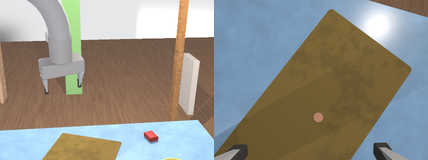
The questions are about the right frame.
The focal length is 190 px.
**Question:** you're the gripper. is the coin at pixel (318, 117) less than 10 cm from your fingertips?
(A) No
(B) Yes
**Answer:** (A) No

